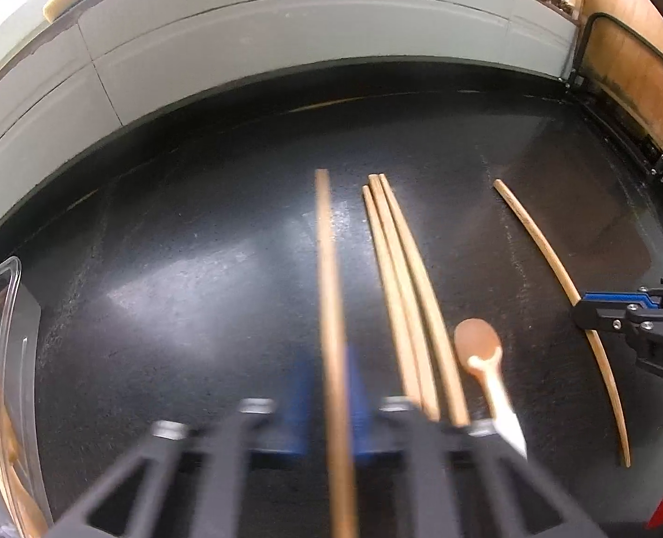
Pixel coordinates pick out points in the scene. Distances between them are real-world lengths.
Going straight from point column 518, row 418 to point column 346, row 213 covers 6 in.
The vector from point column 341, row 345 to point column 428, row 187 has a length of 5 in.
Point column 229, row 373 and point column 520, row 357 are 6 in apart.
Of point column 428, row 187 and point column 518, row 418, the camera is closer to point column 518, row 418.
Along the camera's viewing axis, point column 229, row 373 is 5 in out.
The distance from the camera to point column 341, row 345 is 5 in.
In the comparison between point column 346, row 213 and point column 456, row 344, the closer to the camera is point column 456, row 344.
